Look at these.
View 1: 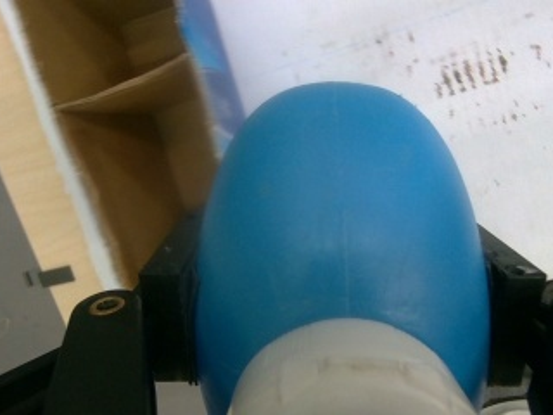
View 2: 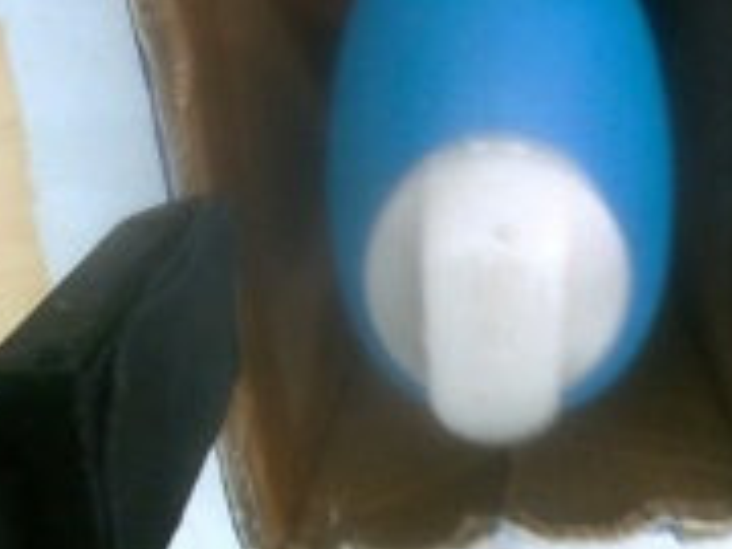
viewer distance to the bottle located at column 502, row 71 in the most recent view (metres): 0.118
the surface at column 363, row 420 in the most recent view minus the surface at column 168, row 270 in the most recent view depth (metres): 0.109
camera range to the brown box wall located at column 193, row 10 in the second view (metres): 0.145
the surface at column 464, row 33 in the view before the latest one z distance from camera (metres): 0.363
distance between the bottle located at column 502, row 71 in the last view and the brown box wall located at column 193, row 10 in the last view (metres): 0.057
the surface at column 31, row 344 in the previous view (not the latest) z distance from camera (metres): 1.237
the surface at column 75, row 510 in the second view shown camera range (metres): 0.072
